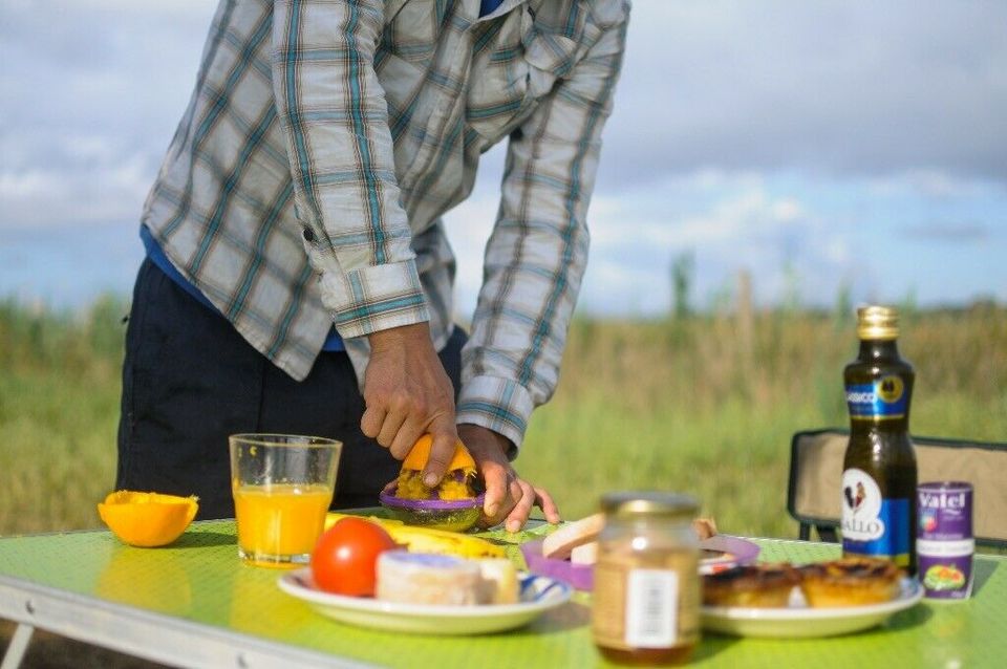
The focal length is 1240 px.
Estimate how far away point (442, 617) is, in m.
1.221
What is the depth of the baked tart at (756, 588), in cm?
127.1
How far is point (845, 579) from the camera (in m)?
1.287
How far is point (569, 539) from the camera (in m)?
1.555
